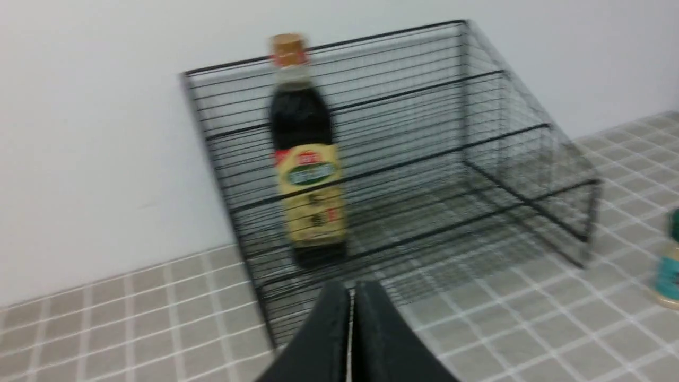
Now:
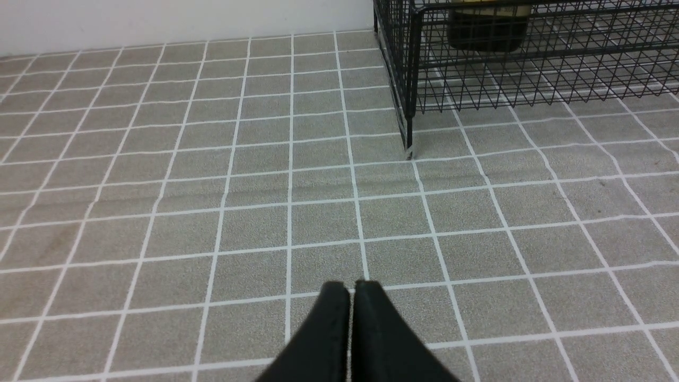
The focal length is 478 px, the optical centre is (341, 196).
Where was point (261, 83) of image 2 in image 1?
[142, 323]
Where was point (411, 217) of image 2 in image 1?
out of view
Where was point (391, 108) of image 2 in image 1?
[259, 326]
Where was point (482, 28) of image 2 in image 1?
[316, 254]
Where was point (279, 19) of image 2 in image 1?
[151, 253]
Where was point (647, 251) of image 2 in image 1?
out of view
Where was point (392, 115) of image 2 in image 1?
[261, 334]
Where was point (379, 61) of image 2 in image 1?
[244, 276]
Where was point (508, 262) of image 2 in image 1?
out of view
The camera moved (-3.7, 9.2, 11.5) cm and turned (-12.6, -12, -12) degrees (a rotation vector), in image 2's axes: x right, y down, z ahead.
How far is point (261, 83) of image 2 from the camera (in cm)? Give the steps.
Match in image 1: (142, 323)
Lens distortion: small
Corrected for the turn = (142, 323) rotated by (12.6, 12, 12) degrees = (245, 181)
Shift in y = 181 - 83 = 98 px
Pixels from centre = 181 - 196 = -15 px
Depth = (focal length * move down - pixels from centre * move ahead) / shift = (478 * 9.2 - (-15) * 11.5) / 98 = (4397.6 - (-172.5)) / 98 = 4570.1 / 98 = 46.6 cm
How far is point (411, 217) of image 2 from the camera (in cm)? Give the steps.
Match in image 1: out of view, so can't triangulate
Depth: about 32.8 cm
